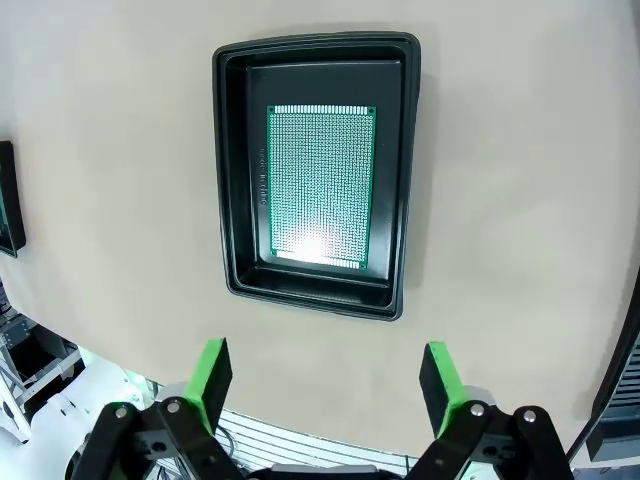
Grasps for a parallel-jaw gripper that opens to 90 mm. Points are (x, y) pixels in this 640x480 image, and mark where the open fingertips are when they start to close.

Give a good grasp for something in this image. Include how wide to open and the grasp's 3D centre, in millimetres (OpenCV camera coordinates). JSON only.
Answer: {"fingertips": [[345, 176], [427, 182]], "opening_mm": 57, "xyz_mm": [45, -48, 239]}

